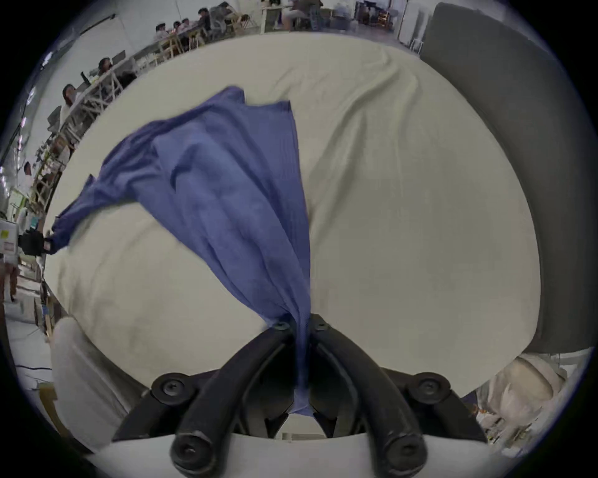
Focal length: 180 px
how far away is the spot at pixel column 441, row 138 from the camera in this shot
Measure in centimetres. ~21.5 cm.
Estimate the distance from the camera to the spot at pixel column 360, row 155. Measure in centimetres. ~21.3 cm.
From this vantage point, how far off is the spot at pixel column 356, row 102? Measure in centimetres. ~23.2 cm.
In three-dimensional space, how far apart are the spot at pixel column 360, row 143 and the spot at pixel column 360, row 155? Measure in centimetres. ~2.0 cm.
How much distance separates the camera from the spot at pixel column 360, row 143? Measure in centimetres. ~21.4 cm.
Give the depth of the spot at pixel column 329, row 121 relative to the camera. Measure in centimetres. ~21.6 cm.
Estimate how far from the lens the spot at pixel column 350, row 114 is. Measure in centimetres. ~22.0 cm.
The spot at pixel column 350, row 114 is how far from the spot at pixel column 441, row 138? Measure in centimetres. ~17.7 cm.
